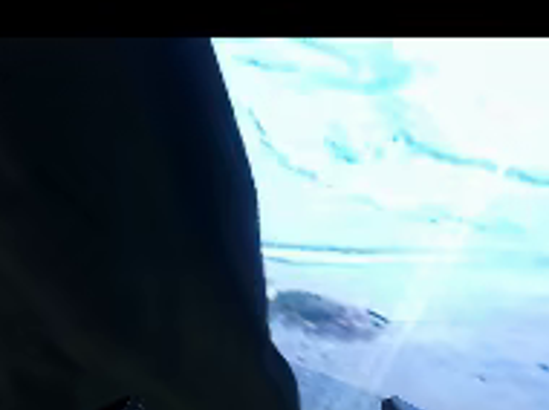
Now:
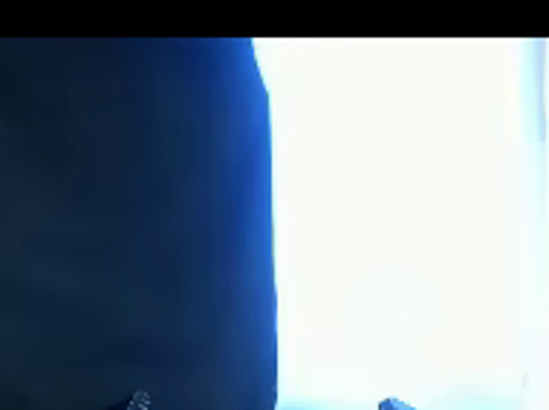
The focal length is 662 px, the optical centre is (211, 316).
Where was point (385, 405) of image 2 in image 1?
on the gripper
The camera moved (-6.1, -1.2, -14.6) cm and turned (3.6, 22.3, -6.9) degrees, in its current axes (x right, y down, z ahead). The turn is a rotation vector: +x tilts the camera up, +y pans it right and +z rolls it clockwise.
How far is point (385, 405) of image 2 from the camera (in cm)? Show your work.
Same point in image 1: it moves with the camera, so can't triangulate
Estimated depth ≈ 16.0 cm
